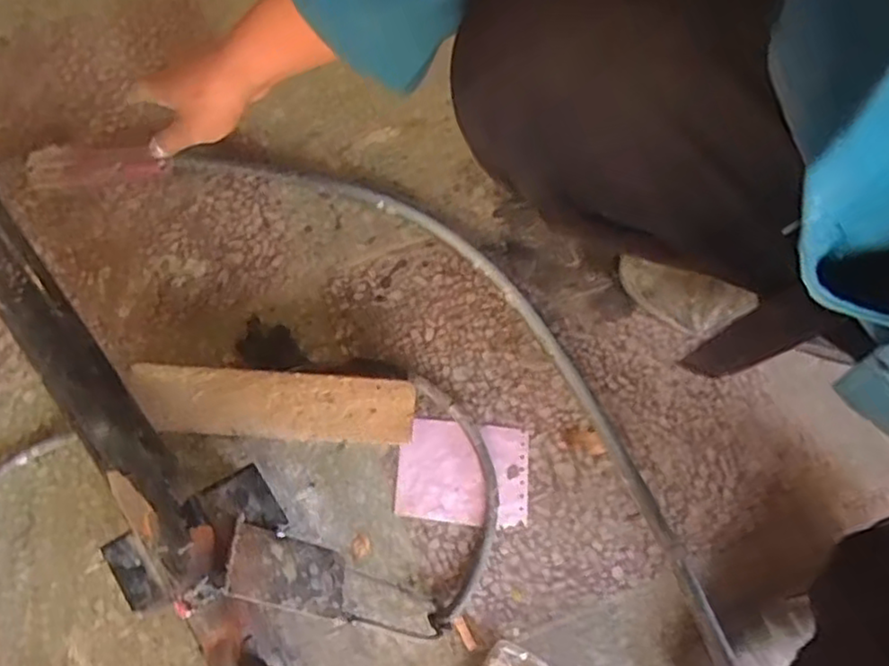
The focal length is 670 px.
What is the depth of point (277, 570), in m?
0.557
